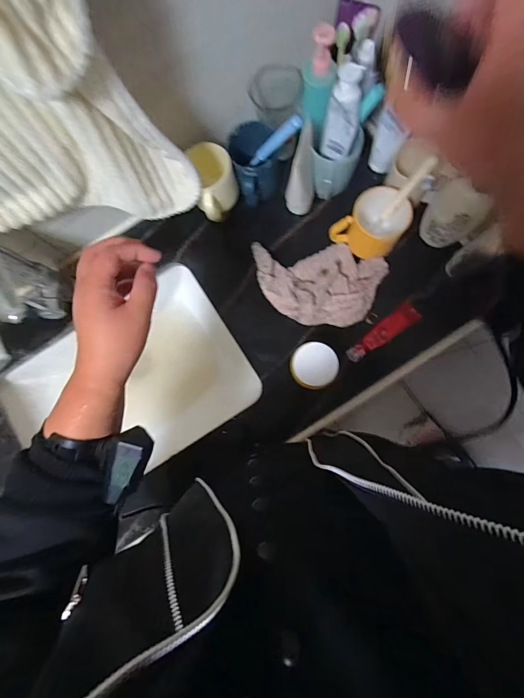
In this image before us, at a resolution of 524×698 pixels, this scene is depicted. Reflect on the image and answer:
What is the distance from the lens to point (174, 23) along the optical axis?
43.6 cm

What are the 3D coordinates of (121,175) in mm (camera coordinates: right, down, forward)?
(-187, -231, 457)

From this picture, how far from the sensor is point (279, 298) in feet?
1.91

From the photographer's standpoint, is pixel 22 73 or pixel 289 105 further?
pixel 289 105

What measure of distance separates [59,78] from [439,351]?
1.837ft

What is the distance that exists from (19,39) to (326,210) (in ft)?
1.67

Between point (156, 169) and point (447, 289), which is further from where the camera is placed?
point (447, 289)

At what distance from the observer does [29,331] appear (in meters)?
0.64

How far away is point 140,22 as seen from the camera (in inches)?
16.28

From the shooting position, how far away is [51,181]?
471mm

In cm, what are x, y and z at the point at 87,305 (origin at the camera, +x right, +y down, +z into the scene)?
(-15.3, -3.8, 29.8)

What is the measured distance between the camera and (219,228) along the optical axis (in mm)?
672

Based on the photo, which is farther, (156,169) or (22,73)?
(156,169)

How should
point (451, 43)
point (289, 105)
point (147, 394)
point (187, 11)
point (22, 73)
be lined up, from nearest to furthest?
point (451, 43), point (22, 73), point (187, 11), point (289, 105), point (147, 394)

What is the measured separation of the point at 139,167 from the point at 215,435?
0.44 m

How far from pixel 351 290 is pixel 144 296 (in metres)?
0.37

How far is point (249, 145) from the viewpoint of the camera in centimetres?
58.5

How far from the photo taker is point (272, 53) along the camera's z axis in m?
0.51

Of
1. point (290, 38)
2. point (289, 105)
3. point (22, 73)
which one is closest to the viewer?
point (22, 73)

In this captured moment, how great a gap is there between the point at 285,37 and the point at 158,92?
0.20m

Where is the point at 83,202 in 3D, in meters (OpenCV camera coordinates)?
(-0.279, -0.230, 0.535)

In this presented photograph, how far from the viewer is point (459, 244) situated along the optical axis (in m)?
0.55
